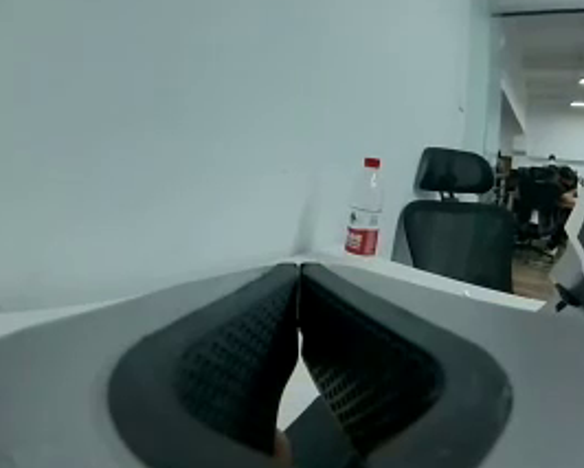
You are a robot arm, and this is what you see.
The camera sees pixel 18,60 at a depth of 26 cm.
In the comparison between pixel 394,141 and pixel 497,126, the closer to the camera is pixel 394,141.
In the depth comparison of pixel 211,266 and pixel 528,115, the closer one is pixel 211,266.
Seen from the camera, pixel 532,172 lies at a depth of 366 cm.
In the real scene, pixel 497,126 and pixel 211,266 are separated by 227 cm, point to point.
